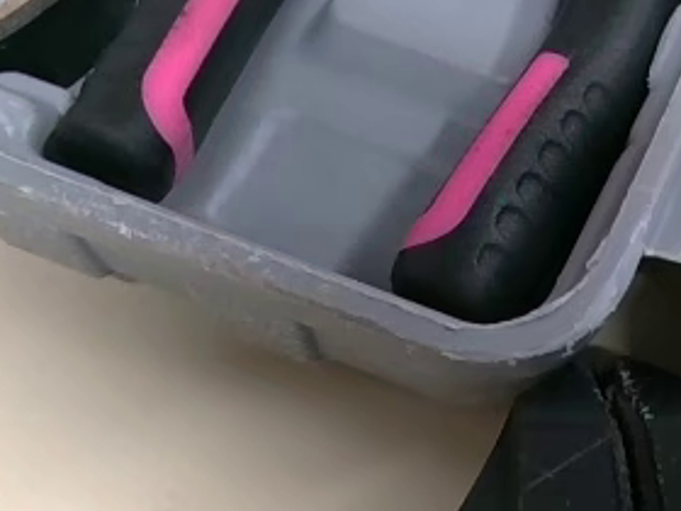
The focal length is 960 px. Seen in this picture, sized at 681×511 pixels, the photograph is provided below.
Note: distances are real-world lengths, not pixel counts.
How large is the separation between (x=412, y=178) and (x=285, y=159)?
14mm

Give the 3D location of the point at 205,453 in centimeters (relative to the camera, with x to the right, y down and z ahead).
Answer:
(-1.4, 2.0, 10.2)

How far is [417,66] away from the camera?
0.112 m

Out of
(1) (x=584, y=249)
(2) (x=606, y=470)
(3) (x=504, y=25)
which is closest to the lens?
(2) (x=606, y=470)

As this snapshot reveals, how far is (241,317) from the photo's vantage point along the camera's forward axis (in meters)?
0.102

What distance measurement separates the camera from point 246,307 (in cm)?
9.9

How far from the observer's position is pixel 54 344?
0.360ft

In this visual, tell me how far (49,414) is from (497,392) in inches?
1.89

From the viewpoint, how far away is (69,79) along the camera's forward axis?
4.71 inches

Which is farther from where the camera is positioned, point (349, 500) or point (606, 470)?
point (349, 500)

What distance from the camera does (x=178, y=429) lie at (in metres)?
0.104

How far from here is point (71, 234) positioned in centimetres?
10.5

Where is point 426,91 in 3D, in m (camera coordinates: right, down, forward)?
(0.010, -0.019, 0.110)

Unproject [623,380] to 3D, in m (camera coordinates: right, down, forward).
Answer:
(0.026, 0.011, 0.085)

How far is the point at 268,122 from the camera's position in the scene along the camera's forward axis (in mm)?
112

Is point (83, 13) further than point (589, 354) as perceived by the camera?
Yes

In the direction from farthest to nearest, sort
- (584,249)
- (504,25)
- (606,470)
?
(504,25) > (584,249) > (606,470)

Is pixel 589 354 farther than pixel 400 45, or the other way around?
pixel 400 45

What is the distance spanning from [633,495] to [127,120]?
0.063 m

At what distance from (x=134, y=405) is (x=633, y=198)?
0.184 feet

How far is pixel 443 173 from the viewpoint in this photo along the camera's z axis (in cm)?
10.6

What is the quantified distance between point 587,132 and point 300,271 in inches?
1.30
